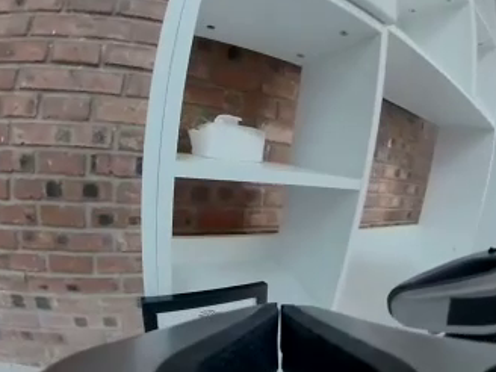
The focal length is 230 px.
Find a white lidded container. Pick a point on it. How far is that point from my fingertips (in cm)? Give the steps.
Where the fingertips would meet: pixel (291, 296), depth ~ 11.0 cm
White lidded container: pixel (223, 138), depth ~ 34.1 cm
Forward = object depth - fingertip depth = 34.1 - 11.0 = 23.1 cm
Right of the fingertips ~ -8.9 cm
Down from the fingertips ~ -13.6 cm
Total distance = sqrt(forward**2 + right**2 + down**2) = sqrt(23.1**2 + (-8.9)**2 + (-13.6)**2) = 28.2 cm
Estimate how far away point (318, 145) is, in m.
0.427
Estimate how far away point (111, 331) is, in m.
0.492
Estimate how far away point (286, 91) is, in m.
0.583
